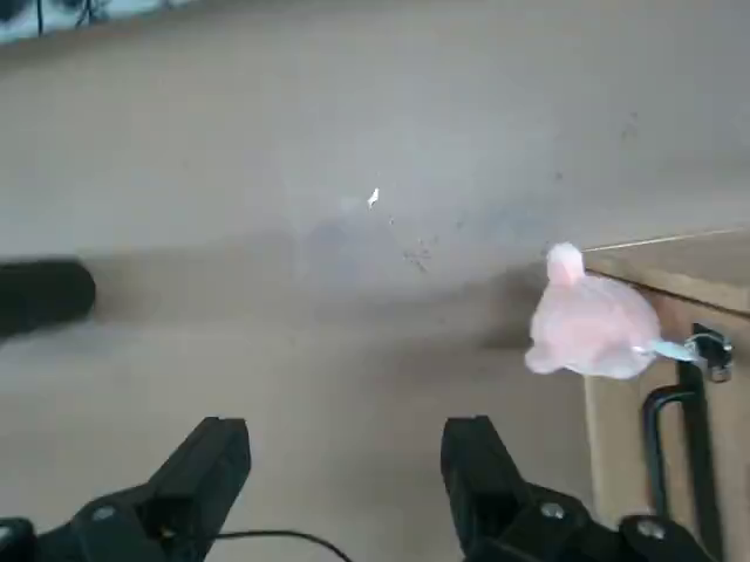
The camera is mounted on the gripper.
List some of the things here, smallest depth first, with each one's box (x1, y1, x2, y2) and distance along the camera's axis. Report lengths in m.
1. wooden cabinet: [585, 232, 750, 561], 0.271 m
2. pink plush toy: [525, 244, 694, 379], 0.316 m

